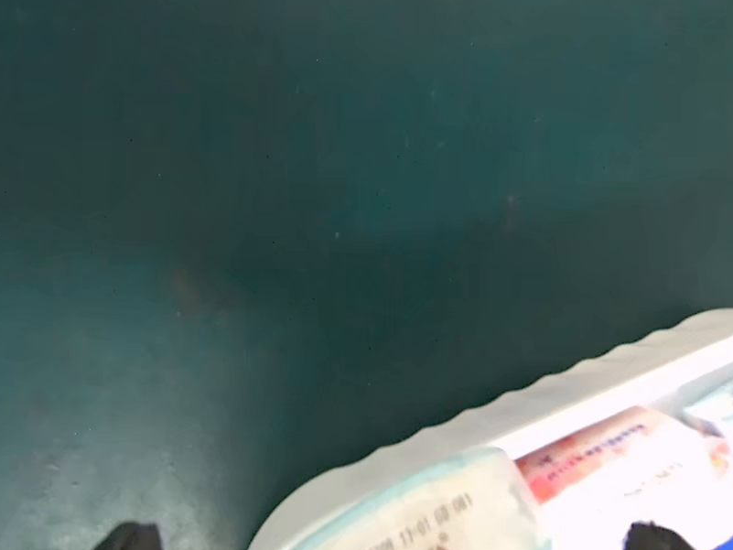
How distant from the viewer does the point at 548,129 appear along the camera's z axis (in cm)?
22.3

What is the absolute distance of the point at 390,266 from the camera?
0.212 meters

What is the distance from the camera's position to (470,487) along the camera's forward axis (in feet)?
0.454

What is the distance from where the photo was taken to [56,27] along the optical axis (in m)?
0.192

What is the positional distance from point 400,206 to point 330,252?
28 millimetres

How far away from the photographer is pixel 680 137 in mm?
233

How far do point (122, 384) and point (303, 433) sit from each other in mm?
58

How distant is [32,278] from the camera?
192mm

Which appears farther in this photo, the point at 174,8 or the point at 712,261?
the point at 712,261

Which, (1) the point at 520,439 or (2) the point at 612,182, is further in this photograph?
(2) the point at 612,182

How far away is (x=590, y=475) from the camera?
152mm

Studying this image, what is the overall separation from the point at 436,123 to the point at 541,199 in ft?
0.154

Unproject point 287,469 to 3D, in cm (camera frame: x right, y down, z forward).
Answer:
(-2.5, 5.8, 20.6)

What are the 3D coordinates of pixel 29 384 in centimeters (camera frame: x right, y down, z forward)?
(-10.0, 3.0, 19.2)

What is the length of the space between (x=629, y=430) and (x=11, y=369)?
6.94 inches

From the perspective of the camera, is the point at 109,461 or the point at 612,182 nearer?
the point at 109,461

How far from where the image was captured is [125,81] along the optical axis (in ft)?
0.641

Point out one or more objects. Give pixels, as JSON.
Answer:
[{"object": "white plastic tray", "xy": [571, 382]}]
